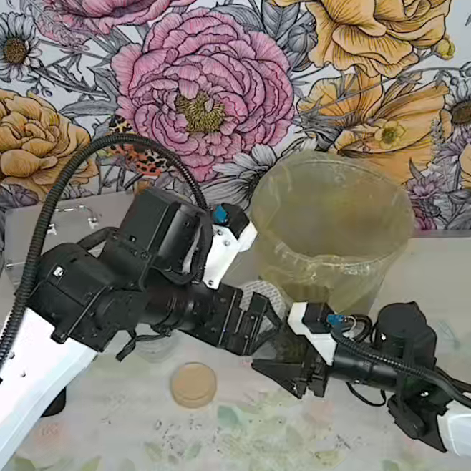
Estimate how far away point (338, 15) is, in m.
0.91
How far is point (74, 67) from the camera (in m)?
0.97
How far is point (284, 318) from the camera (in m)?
0.68
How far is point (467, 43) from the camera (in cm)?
93.8
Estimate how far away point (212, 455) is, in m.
0.91
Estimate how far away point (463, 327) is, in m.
1.08
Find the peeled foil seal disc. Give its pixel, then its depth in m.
(251, 450), 0.916 m
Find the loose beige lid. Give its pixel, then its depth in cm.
(192, 384), 99.6 cm
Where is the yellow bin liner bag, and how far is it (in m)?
(329, 225), 1.023 m
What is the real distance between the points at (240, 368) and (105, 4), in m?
0.67
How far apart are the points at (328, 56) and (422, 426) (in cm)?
65.8
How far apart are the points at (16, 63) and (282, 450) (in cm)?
82.3
